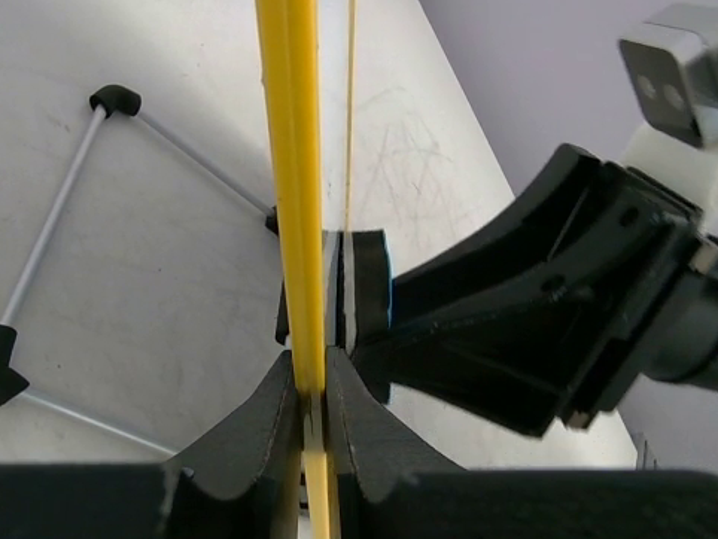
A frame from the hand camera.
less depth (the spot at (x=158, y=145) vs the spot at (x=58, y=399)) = The spot at (x=58, y=399).
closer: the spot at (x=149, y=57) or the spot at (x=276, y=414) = The spot at (x=276, y=414).
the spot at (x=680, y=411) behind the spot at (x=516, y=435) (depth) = 31 cm.
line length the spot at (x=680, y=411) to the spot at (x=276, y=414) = 84 cm.
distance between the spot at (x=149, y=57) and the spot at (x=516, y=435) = 39 cm.
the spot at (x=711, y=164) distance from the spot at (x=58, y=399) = 24 cm.
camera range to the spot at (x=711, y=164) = 22 cm.
